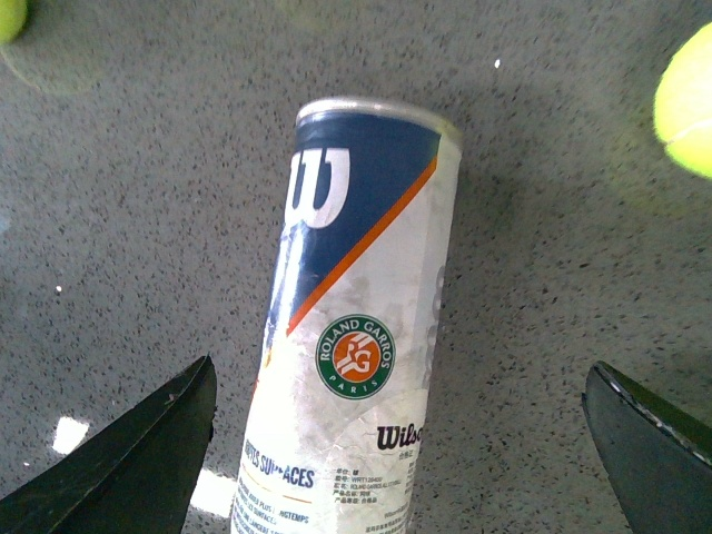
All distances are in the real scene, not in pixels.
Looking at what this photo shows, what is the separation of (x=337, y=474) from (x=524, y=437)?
99 mm

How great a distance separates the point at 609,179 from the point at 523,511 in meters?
0.16

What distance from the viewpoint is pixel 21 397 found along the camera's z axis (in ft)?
0.91

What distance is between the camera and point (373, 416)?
16.0 centimetres

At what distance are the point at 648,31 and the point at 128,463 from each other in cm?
26.5

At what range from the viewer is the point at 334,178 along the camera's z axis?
16.2 centimetres

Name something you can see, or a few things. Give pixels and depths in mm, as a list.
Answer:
- can [356, 356]: 159 mm

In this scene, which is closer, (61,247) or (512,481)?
(512,481)

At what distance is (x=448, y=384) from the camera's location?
0.22m

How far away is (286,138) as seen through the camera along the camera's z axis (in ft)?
0.82

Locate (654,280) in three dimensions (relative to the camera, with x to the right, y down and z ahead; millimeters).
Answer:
(136, 4, 200)

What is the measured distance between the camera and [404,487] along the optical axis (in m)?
0.17

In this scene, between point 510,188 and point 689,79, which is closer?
point 689,79

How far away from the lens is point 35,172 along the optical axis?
29.2cm

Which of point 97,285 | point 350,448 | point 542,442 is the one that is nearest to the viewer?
point 350,448

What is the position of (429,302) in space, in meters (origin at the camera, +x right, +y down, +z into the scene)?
(0.028, 0.011, 0.171)

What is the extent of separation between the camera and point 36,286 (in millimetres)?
283

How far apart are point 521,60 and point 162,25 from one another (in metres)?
0.22
